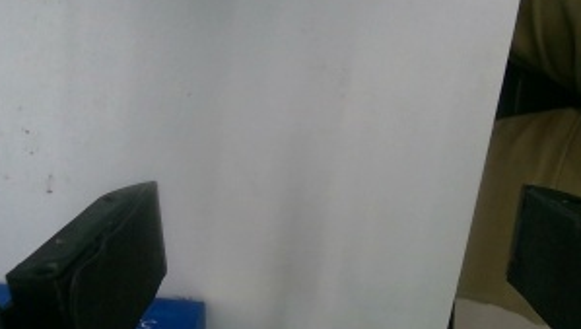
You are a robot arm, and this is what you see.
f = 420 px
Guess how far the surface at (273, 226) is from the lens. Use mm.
Depth: 220 mm.
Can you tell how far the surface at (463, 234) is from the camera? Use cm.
Depth: 22.0 cm.
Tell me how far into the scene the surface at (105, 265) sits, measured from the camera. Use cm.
About 6.9 cm.
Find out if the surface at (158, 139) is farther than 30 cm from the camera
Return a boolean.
False
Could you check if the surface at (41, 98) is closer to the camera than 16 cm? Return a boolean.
False
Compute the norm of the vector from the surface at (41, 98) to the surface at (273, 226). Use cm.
Somewhere around 13.1 cm.
